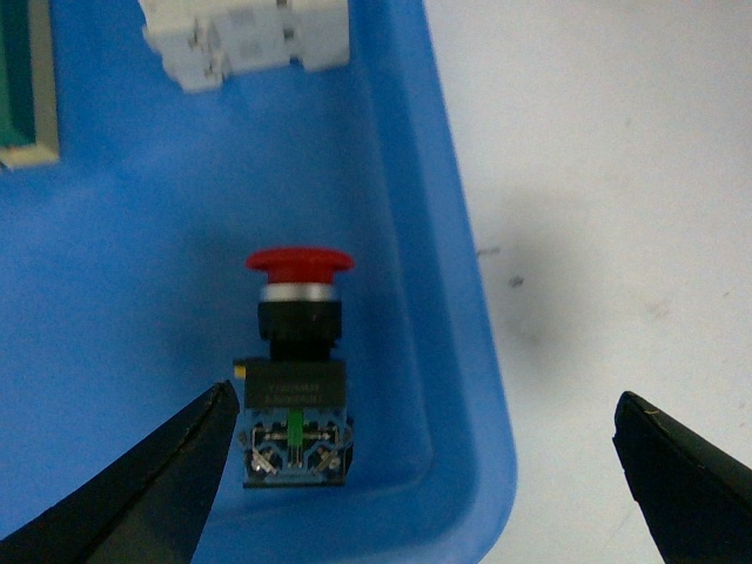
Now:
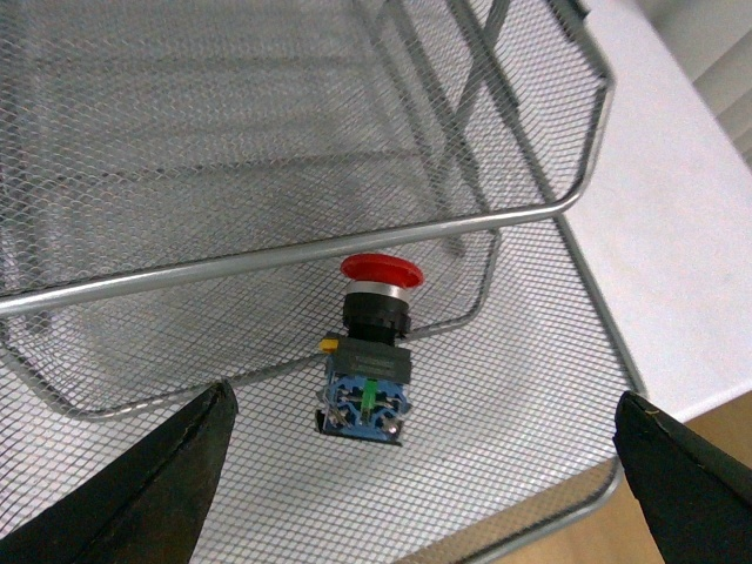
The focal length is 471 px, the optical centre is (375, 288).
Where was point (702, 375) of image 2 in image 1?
out of view
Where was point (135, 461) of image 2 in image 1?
on the gripper
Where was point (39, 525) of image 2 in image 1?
on the gripper
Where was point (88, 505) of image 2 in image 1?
on the gripper
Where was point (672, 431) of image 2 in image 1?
on the gripper
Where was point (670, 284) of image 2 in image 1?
out of view
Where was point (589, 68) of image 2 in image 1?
out of view
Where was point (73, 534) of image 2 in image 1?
on the gripper
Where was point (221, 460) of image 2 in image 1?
on the gripper
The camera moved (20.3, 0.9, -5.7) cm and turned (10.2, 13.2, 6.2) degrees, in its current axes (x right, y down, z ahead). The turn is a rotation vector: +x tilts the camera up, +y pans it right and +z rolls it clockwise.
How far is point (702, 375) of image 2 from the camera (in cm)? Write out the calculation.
Same point in image 1: out of view, so can't triangulate
Estimated depth ≈ 33.6 cm
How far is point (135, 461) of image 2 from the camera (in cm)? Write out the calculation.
Same point in image 1: it moves with the camera, so can't triangulate
Estimated depth ≈ 7.5 cm
